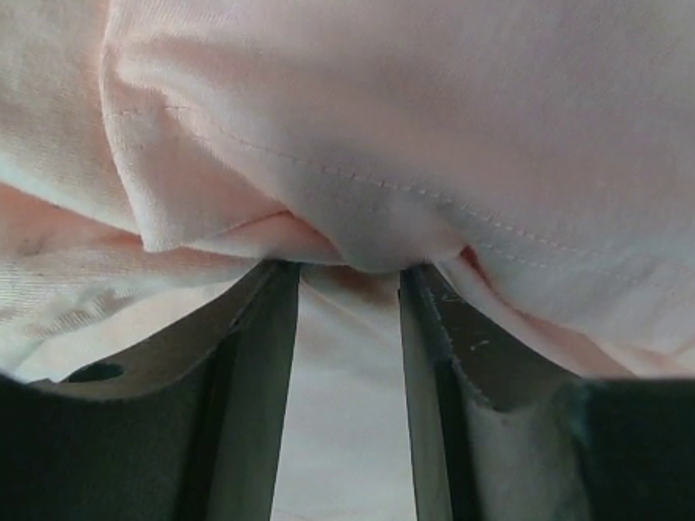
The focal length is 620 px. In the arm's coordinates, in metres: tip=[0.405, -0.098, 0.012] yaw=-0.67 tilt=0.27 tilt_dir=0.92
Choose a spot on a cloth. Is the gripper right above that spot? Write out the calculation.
Cloth: at (548, 52)
Where the gripper would land: (348, 259)
Offset right in the picture ≈ 0.039 m
Offset up in the picture ≈ 0.054 m
Picture right, in the arm's axes = (cos(yaw), sin(yaw)) = (cos(-0.67), sin(-0.67)) = (0.784, -0.621)
Picture up, in the arm's axes = (-sin(yaw), cos(yaw)) = (0.621, 0.784)
Move = offset right * picture right + offset up * picture up = 0.039 * (0.784, -0.621) + 0.054 * (0.621, 0.784) = (0.064, 0.018) m
New position = tip + move = (0.405, -0.098) + (0.064, 0.018) = (0.469, -0.080) m
Length of the move = sqrt(0.064^2 + 0.018^2) = 0.066 m
Lined up (within 0.02 m)? 0.066 >= 0.02, so no
